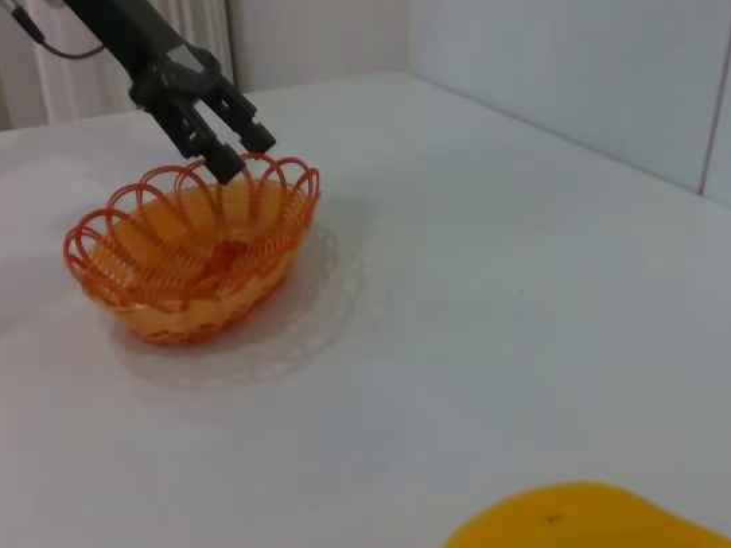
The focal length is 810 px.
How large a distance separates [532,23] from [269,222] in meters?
0.323

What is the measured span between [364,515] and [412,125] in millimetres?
462

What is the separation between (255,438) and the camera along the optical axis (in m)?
0.336

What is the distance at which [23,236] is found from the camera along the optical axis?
1.711 ft

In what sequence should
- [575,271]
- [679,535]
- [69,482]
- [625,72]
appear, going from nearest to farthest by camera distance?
[679,535]
[69,482]
[575,271]
[625,72]

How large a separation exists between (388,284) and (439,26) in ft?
1.412

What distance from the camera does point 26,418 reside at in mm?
353

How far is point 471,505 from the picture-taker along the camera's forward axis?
300 millimetres

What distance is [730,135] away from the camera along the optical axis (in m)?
0.520

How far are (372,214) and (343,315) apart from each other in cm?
13.0

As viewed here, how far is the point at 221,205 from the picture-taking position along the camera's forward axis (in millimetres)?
480

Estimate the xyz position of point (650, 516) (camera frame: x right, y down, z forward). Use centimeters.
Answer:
(9.1, 7.7, 26.5)

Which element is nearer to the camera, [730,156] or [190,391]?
[190,391]

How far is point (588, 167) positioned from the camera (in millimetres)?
601

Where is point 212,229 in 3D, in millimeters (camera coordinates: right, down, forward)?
(-89, -26, 472)

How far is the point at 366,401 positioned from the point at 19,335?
0.186m

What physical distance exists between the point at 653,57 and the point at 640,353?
26.3 cm

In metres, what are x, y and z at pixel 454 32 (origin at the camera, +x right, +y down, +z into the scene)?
(0.084, -0.229, 0.774)

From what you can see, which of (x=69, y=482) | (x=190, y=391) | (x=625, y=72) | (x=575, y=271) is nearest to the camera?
(x=69, y=482)

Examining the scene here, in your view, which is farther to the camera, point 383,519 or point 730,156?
point 730,156

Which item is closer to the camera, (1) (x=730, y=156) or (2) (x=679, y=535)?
(2) (x=679, y=535)

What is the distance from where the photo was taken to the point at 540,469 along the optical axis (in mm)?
316

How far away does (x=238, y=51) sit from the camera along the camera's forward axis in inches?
56.60
